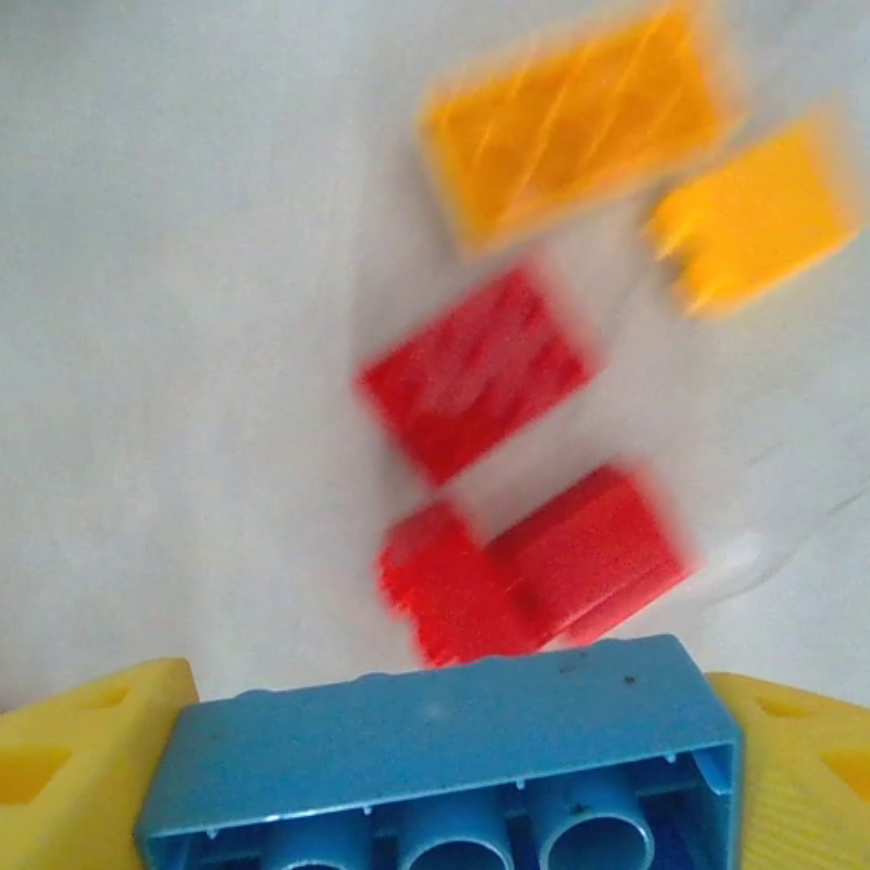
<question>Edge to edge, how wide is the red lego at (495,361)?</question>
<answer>30 mm.</answer>
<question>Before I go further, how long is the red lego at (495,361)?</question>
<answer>44 mm.</answer>
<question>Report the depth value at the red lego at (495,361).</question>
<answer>157 mm.</answer>
